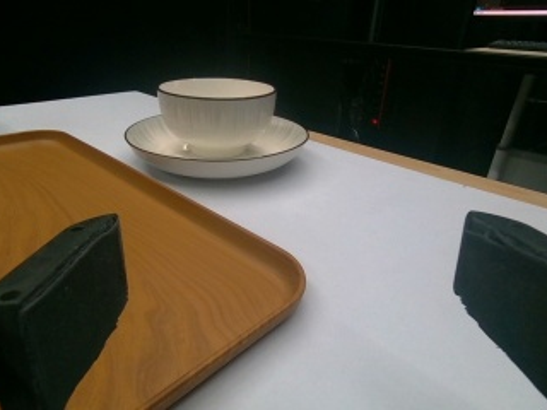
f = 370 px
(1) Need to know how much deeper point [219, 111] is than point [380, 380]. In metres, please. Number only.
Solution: 0.158
